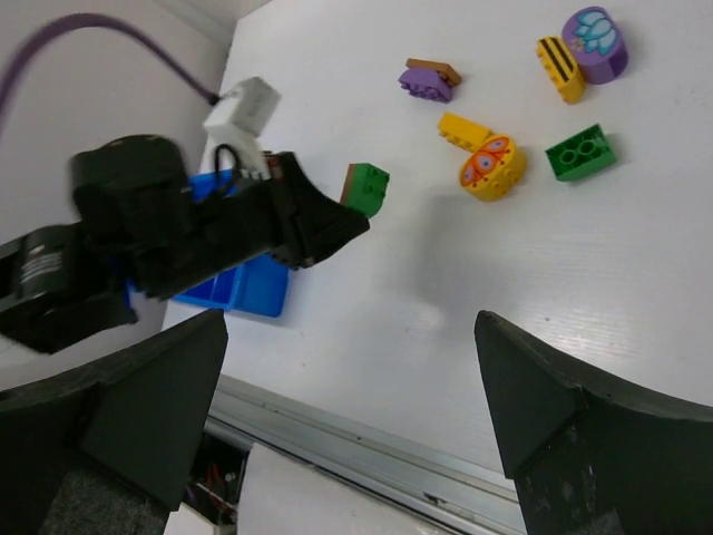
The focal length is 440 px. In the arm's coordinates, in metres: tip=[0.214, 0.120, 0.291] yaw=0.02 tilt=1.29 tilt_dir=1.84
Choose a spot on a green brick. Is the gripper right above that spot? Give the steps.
Green brick: pixel (580, 156)
Spot straight below the gripper: (584, 372)
Error right in the image ≈ 0.029 m
Error up in the image ≈ 0.179 m
Image right, in the arm's axes = (cos(yaw), sin(yaw)) = (cos(0.02), sin(0.02)) = (1.000, 0.020)
Image up, in the arm's axes = (-sin(yaw), cos(yaw)) = (-0.020, 1.000)
Move = error right × image right + error up × image up = 0.029 × (1.000, 0.020) + 0.179 × (-0.020, 1.000) = (0.025, 0.180) m
Goal = tip + move = (0.214, 0.120) + (0.025, 0.180) = (0.239, 0.300) m
Distance to move = √(0.025² + 0.180²) = 0.182 m
Lined up (within 0.02 m)? 0.182 ≥ 0.02, so no
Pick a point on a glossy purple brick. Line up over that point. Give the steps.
Glossy purple brick: pixel (593, 36)
Spot straight below the gripper: (584, 372)
Error right in the image ≈ 0.060 m
Error up in the image ≈ 0.279 m
Image right, in the arm's axes = (cos(yaw), sin(yaw)) = (cos(0.02), sin(0.02)) = (1.000, 0.020)
Image up, in the arm's axes = (-sin(yaw), cos(yaw)) = (-0.020, 1.000)
Move = error right × image right + error up × image up = 0.060 × (1.000, 0.020) + 0.279 × (-0.020, 1.000) = (0.054, 0.280) m
Goal = tip + move = (0.214, 0.120) + (0.054, 0.280) = (0.268, 0.400) m
Distance to move = √(0.054² + 0.280²) = 0.285 m
Already lined up (within 0.02 m)? 0.285 ≥ 0.02, so no
